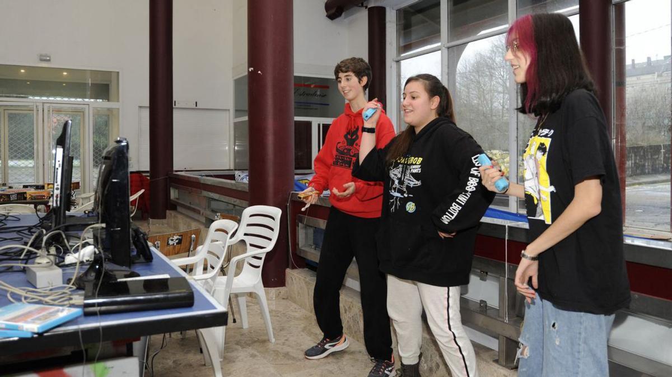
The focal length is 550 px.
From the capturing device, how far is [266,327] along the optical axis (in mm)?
3424

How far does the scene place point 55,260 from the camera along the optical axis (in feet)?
6.72

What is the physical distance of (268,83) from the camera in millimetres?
4312

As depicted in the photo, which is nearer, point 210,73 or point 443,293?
point 443,293

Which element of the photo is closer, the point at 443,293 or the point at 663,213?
the point at 443,293

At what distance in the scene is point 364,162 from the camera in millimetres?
2490

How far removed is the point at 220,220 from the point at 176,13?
9185 mm

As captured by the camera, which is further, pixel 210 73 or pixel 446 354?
pixel 210 73

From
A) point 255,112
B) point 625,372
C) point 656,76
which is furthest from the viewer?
point 656,76

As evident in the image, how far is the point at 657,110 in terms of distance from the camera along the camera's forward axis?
6027mm

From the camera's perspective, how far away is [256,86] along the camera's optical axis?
4332 millimetres

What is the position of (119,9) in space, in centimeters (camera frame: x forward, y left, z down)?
(1088, 430, -356)

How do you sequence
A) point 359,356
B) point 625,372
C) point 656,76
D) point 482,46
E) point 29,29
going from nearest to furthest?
point 625,372 → point 359,356 → point 656,76 → point 482,46 → point 29,29

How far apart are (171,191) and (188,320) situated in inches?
306

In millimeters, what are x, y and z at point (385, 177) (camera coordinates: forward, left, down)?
(2426, -220, -50)

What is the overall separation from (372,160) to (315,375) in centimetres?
121

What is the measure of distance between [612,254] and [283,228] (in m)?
3.19

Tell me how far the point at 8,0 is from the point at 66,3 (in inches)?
38.2

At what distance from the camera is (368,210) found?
9.09 feet

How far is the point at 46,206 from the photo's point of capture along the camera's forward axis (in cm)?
623

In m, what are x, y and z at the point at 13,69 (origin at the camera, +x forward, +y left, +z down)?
(10.33, 6.08, -2.25)

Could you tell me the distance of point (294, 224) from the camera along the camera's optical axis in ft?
14.3

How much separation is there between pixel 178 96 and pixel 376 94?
169 inches
